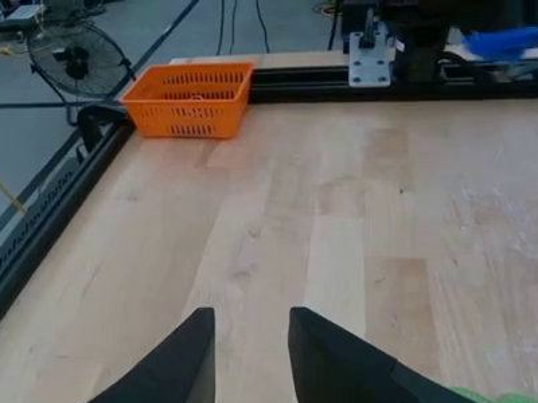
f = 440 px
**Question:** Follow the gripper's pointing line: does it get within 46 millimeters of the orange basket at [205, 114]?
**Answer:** Yes

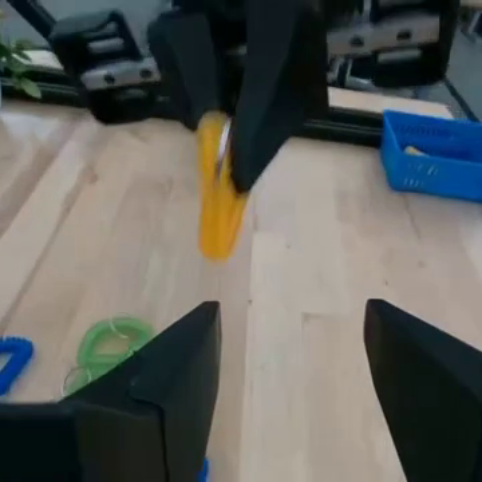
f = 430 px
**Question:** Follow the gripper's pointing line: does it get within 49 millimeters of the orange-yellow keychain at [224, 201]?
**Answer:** Yes

